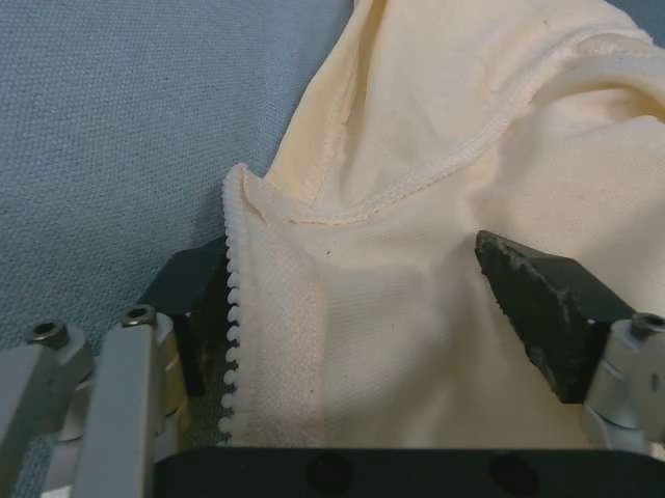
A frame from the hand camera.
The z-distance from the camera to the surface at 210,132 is 132 millimeters.
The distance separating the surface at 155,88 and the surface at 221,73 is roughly 26 millimeters.
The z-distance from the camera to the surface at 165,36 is 124 millimeters.
